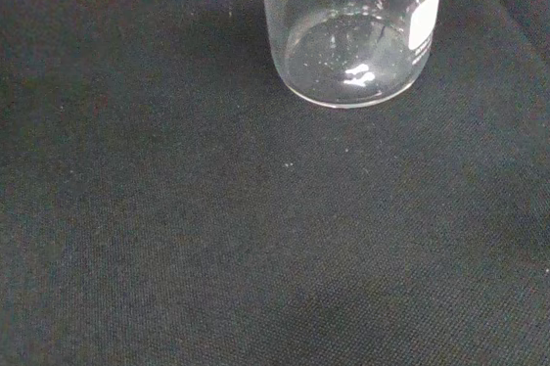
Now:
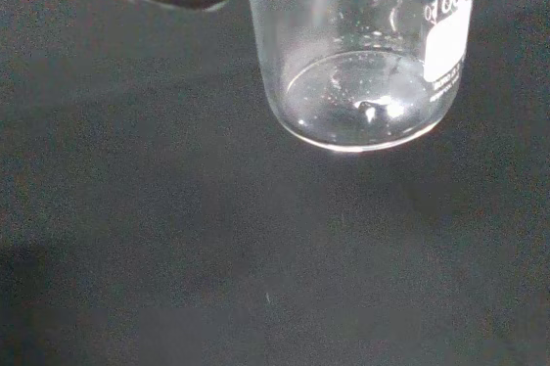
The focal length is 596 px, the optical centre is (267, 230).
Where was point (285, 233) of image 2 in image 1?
out of view
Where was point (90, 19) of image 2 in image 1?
out of view
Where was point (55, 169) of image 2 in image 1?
out of view
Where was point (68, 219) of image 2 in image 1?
out of view
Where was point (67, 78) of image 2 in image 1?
out of view
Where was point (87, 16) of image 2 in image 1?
out of view
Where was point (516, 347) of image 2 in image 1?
out of view
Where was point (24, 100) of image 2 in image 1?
out of view
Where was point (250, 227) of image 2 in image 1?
out of view
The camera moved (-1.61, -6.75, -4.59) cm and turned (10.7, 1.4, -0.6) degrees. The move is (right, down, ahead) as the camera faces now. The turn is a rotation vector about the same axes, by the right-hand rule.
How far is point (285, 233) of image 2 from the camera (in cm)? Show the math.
Same point in image 1: out of view, so can't triangulate
Depth ≈ 30.2 cm
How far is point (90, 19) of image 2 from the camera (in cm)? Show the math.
Same point in image 1: out of view, so can't triangulate
Depth ≈ 40.5 cm
